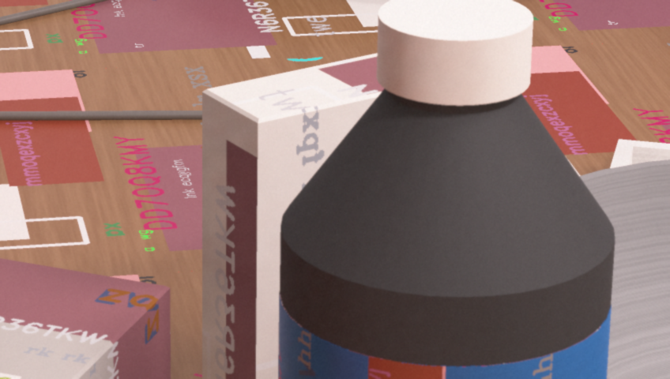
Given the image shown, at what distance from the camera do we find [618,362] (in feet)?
2.19

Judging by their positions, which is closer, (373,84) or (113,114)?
(373,84)

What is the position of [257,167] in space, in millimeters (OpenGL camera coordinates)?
(-19, 5, -633)

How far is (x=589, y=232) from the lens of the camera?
1.696 feet

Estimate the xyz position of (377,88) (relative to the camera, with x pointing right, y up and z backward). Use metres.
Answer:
(0.010, 0.025, -0.650)

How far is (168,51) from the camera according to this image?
931mm

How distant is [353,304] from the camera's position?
50.7 cm

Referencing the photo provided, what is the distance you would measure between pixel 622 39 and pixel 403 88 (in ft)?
1.49

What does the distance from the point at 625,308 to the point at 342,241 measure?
18.3 cm

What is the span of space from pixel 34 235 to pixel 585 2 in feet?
0.95

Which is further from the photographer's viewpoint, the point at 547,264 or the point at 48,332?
the point at 48,332

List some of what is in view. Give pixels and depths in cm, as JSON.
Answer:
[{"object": "bottle", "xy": [446, 220], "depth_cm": 50.3}]

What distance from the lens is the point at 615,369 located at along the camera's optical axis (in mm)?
667

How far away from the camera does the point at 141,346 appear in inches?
24.93

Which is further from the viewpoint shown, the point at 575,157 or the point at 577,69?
the point at 577,69

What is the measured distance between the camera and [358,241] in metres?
0.51

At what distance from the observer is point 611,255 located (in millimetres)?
522

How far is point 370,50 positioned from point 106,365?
340 millimetres
